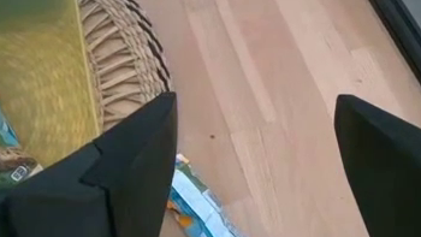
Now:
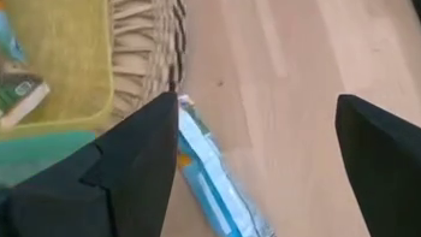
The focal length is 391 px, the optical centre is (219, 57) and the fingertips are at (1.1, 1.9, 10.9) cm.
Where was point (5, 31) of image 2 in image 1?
out of view
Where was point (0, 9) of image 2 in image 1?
out of view
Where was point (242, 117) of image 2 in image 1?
[237, 167]
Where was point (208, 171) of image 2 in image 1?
[210, 229]
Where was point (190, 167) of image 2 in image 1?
[192, 228]
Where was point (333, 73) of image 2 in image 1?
[321, 110]
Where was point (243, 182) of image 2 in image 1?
[246, 234]
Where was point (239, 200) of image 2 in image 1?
out of view
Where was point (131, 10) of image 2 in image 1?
[117, 78]
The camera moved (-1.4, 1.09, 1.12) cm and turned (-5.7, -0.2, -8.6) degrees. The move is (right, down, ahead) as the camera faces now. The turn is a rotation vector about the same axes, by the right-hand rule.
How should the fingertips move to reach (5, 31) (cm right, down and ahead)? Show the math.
Match in image 1: out of view, so can't triangulate
Depth ≈ 28.8 cm
Right of the camera ≈ -16.0 cm
Down from the camera ≈ -1.9 cm
From the fingertips = (right, down, depth) - fingertips = (-16.0, -1.9, 28.8) - (1.1, 1.9, 10.9) = (-17.1, -3.8, 17.9) cm
If I closed now, would that point be between the fingertips? no
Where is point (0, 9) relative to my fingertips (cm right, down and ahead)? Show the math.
Match in image 1: out of view, so can't triangulate
Depth ≈ 29.9 cm
Right of the camera ≈ -16.9 cm
Down from the camera ≈ -3.7 cm
From the fingertips = (right, down, depth) - fingertips = (-16.9, -3.7, 29.9) - (1.1, 1.9, 10.9) = (-18.0, -5.6, 19.0) cm
If I closed now, would that point be between the fingertips? no
